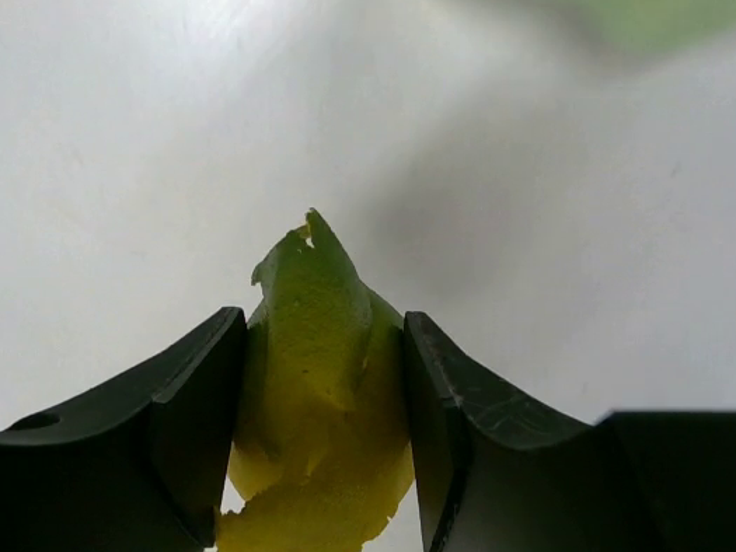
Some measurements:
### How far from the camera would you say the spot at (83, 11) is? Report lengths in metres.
0.25

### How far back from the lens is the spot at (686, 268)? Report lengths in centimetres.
31

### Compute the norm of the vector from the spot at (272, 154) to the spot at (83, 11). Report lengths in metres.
0.11

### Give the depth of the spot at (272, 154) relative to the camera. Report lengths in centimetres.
28

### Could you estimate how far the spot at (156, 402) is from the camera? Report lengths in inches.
3

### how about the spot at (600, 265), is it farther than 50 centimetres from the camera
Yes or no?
No

